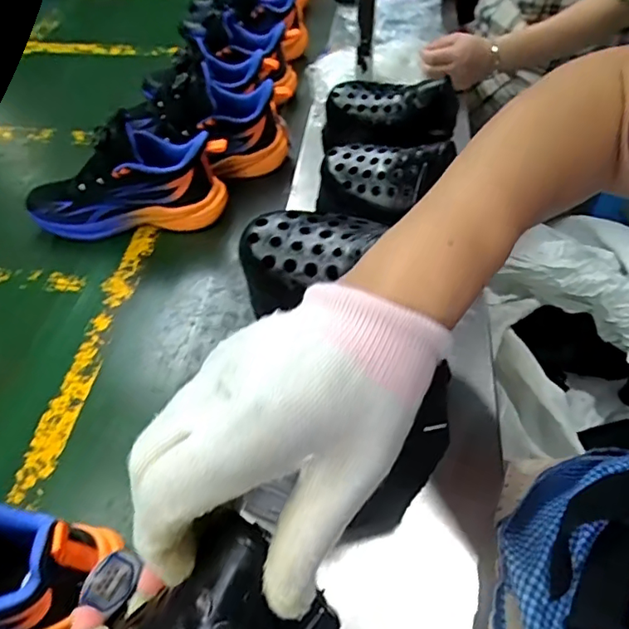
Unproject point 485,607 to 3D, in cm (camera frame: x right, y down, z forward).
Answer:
(12.3, 21.2, 39.1)

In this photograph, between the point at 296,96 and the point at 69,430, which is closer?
the point at 69,430

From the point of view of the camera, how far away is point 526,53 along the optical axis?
96.0 cm

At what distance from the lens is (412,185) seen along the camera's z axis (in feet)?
1.604

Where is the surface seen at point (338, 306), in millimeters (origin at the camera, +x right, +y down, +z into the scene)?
(9, -3, 206)

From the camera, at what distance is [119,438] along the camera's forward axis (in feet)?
1.703

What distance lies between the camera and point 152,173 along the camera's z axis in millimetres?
639

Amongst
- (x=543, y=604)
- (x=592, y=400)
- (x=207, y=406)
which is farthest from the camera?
(x=592, y=400)

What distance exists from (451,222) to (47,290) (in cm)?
56.1

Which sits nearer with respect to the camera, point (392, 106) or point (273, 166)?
point (392, 106)

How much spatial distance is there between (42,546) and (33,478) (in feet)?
0.583

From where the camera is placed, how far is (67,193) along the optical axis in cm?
67.2

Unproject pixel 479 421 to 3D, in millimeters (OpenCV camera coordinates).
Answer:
(149, 96, 488)

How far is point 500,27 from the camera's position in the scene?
1137 millimetres

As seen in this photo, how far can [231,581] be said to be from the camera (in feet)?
0.617

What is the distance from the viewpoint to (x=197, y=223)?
2.293ft

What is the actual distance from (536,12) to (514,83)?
0.158 metres

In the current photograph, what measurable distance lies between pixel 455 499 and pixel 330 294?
0.988 feet

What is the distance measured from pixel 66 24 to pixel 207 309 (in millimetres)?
1014

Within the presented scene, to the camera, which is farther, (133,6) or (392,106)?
(133,6)

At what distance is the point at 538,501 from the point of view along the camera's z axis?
1.318 ft

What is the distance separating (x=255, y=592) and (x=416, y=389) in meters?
0.091

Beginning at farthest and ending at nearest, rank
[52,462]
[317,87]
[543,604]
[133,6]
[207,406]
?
[133,6] > [317,87] > [52,462] > [543,604] > [207,406]
